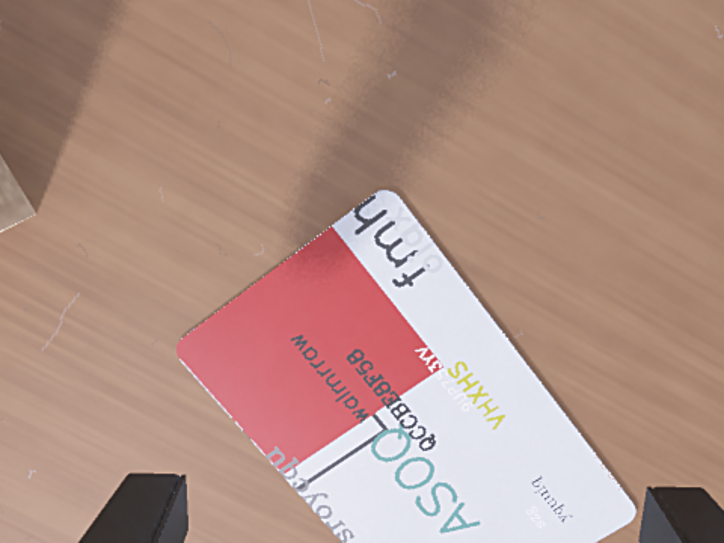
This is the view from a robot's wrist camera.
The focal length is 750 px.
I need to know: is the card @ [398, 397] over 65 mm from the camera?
Yes
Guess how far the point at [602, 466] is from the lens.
151 mm
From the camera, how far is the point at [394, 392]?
148 mm
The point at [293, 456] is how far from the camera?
154 mm
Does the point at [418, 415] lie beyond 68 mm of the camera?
Yes
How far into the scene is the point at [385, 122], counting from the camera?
134 mm
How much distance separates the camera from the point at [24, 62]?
134 mm
